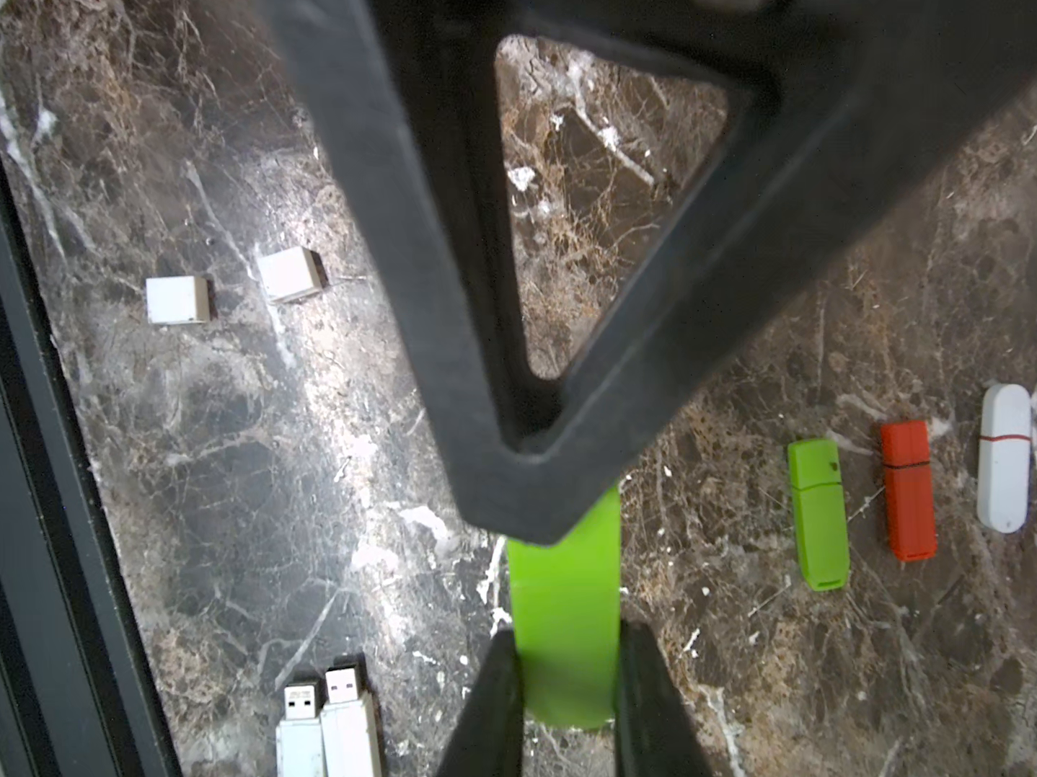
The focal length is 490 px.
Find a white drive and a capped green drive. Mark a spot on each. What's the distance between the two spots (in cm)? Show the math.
White drive: pixel (1004, 455), depth ≈ 20.8 cm
Capped green drive: pixel (818, 516), depth ≈ 20.2 cm
Gap across the image ≈ 8.6 cm
Depth gap = 20.8 - 20.2 = 0.6 cm
Distance = √(gap across the image² + depth gap²) = √(8.6² + 0.6²) = 8.6 cm
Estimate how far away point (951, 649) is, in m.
0.218
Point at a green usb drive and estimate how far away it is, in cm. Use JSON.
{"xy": [567, 620], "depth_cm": 8.3}
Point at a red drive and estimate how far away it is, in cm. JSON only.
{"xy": [908, 489], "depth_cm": 20.5}
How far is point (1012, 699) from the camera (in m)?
0.222
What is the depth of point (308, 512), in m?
0.197
